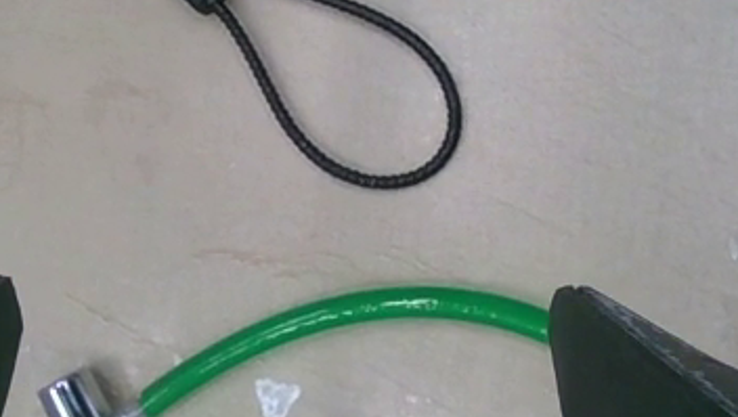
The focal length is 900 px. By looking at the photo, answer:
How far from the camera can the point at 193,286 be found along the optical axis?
0.350 meters

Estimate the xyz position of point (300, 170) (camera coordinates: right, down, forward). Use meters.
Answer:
(-0.026, -0.015, 0.345)

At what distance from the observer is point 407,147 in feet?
1.110

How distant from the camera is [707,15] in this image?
1.060 ft

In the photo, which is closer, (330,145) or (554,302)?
(554,302)

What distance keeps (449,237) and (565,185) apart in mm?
46

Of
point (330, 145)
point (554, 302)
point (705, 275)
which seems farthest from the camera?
point (330, 145)

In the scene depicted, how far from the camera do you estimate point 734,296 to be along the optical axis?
31.9 centimetres

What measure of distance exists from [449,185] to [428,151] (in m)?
0.015

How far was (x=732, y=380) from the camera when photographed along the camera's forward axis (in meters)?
0.106

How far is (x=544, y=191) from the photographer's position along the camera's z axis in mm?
330

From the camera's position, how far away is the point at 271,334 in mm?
332

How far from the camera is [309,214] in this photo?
343mm

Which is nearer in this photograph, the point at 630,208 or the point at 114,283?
the point at 630,208

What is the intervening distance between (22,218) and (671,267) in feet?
0.827

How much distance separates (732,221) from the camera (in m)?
0.320

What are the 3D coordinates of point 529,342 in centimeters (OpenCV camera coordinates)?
(5.7, 4.8, 32.9)

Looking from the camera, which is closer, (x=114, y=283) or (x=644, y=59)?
(x=644, y=59)

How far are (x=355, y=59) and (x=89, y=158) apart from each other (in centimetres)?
11.5

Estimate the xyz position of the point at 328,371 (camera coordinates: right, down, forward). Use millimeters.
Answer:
(-16, 61, 341)

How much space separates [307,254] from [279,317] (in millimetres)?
26

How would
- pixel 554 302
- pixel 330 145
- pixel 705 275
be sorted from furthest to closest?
pixel 330 145, pixel 705 275, pixel 554 302
